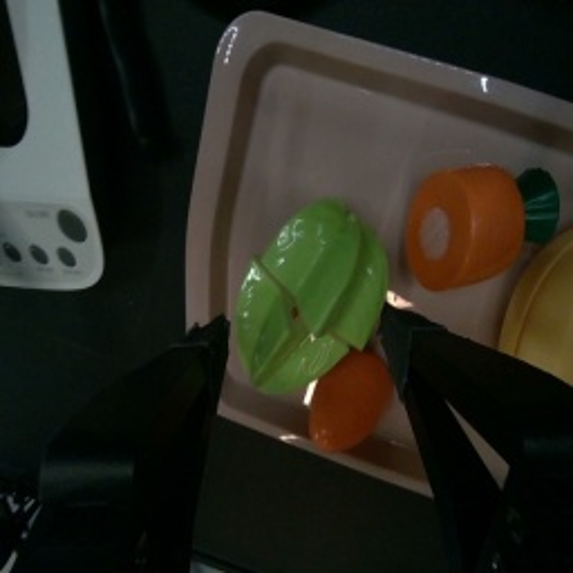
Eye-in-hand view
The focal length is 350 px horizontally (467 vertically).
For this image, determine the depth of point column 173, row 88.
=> It's 16.8 cm away.
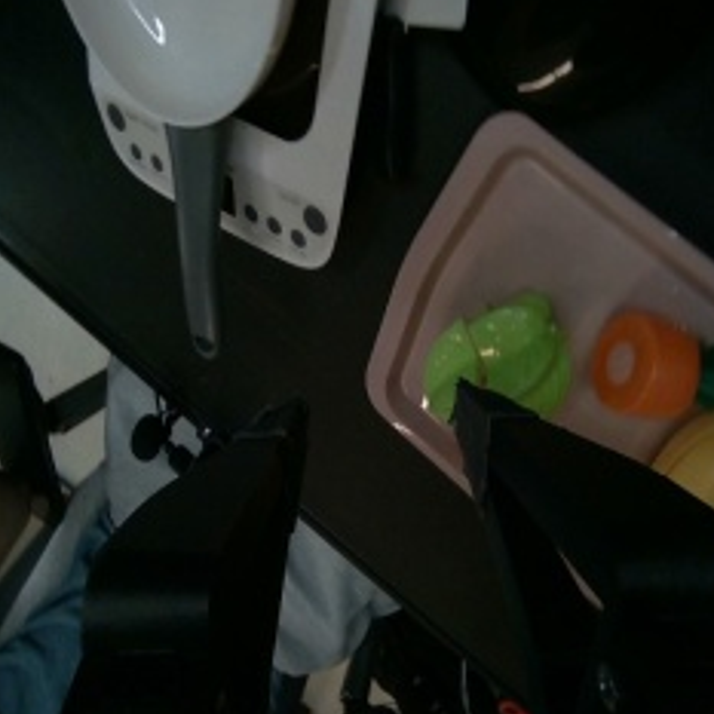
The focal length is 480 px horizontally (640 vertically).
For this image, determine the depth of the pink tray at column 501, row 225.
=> It's 24.4 cm away.
